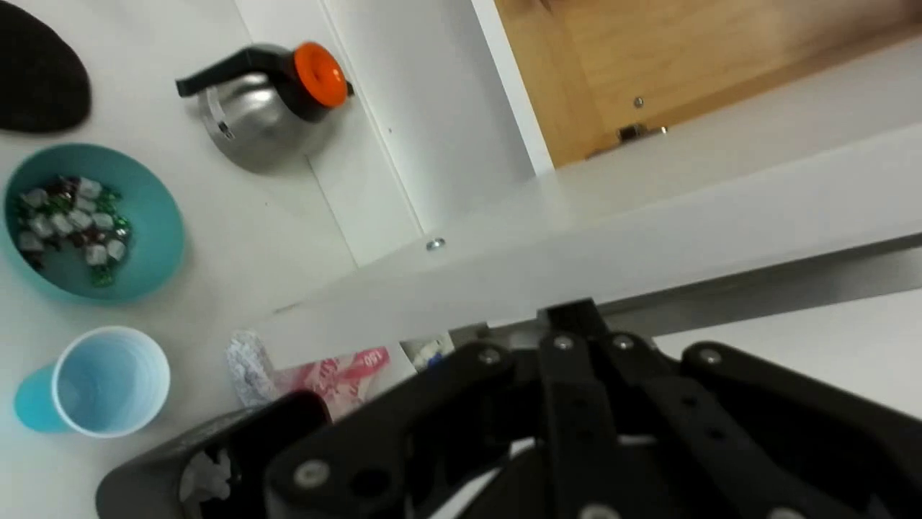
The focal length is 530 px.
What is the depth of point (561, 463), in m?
0.08
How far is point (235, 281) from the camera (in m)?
0.76
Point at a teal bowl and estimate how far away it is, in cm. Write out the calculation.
Position in the image: (91, 161)
Edges: (86, 302), (100, 145)
Span in pixels = √((100 - 86)² + (302 - 145)²) = 158 px
Physical span ≈ 18.0 cm
Depth = focal length × physical span / span in pixels = 530 × 18.0 / 158 = 60.4 cm
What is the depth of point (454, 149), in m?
0.83
